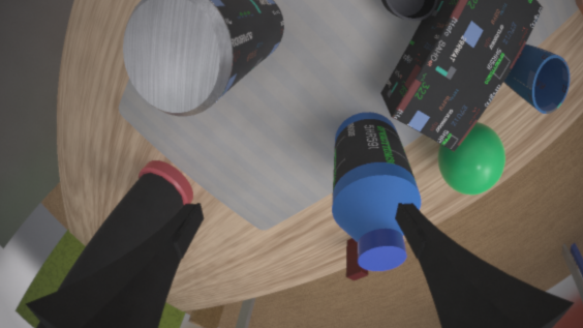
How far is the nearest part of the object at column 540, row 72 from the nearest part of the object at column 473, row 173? approx. 42 millimetres
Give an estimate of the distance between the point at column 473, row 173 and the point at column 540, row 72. approx. 120 millimetres
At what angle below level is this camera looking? approx. 52 deg
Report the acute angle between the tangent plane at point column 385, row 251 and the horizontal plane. approx. 1 deg
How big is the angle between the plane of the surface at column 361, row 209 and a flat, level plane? approx. 54 deg
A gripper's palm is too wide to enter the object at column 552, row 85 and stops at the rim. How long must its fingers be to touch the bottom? approx. 64 millimetres
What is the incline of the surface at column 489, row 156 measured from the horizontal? approx. 37 deg
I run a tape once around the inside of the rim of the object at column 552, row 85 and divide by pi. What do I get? approx. 45 millimetres
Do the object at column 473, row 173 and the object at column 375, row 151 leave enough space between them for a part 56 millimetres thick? no
